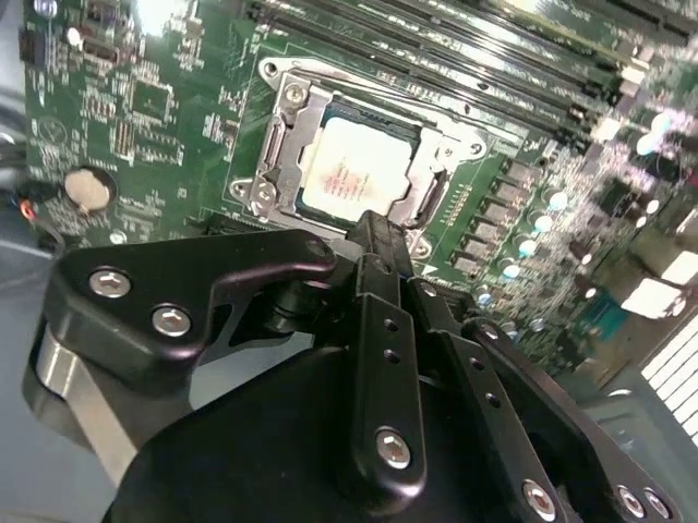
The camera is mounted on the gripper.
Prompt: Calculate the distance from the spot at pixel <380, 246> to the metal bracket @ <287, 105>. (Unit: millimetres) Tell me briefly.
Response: About 79 millimeters apart.

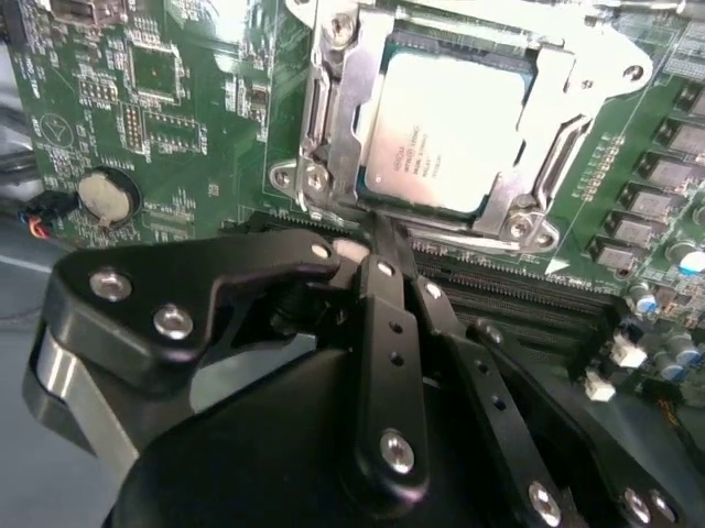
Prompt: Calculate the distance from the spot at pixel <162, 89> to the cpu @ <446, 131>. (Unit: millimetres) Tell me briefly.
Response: About 94 millimeters apart.

